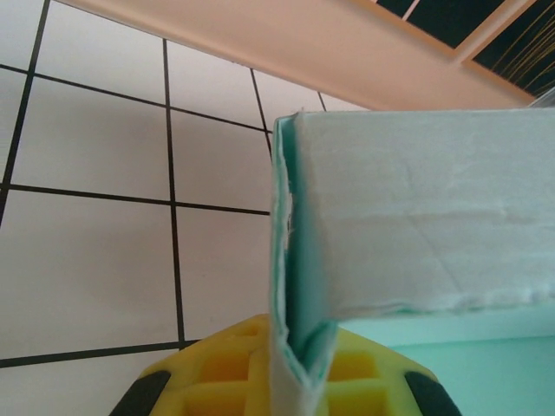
Work out how far the surface at (267, 220) is from the camera's viewpoint.
a) 14.0 cm b) 6.8 cm c) 60.2 cm d) 29.1 cm
Answer: d
Distance of the surface at (157, 126) from the lens?
a) 28.4 cm b) 59.4 cm c) 13.6 cm
Answer: a
How far is the surface at (48, 272) from the surface at (46, 152)?
a) 1.3 cm b) 4.5 cm c) 8.5 cm d) 2.4 cm
Answer: c
I want to know how far the surface at (194, 60) is from the camera.
a) 21.8 cm b) 35.4 cm c) 13.4 cm d) 8.3 cm
Answer: b
How far does the camera sit from the surface at (283, 32)?
a) 87.6 cm b) 40.5 cm
Answer: b
Can you tell how far the surface at (48, 272) is from the camera?
a) 41.3 cm b) 12.9 cm c) 19.0 cm d) 28.0 cm
Answer: c
How far is the surface at (54, 338) from me, looking through this camera?
a) 101.2 cm b) 56.5 cm c) 31.5 cm d) 17.6 cm
Answer: d
